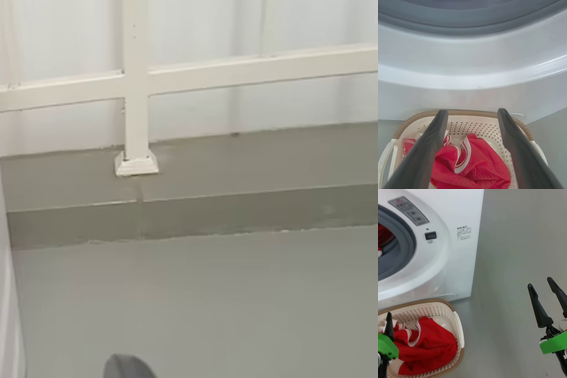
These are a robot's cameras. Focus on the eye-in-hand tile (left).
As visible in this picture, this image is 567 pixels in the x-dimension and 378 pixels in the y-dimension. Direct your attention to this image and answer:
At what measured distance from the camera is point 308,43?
3.779 ft

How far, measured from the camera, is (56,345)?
805 millimetres

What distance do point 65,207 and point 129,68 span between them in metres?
0.24

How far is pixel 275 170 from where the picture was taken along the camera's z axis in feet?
3.74

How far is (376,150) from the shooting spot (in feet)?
3.99

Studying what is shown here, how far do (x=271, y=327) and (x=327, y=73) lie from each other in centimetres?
43.5

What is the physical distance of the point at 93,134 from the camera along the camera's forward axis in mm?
1125

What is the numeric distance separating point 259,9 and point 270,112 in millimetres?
200

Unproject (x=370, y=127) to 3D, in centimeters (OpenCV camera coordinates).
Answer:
(29.7, -10.2, 128.3)

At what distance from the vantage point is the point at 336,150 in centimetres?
121.4

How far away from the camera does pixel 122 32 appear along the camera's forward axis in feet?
3.44

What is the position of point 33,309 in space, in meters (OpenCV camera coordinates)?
(-0.212, 0.170, 0.870)

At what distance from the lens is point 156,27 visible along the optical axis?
1086mm

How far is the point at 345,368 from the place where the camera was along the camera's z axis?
81.2cm

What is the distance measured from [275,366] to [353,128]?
587 mm

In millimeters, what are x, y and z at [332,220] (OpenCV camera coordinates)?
(212, 53, 1119)
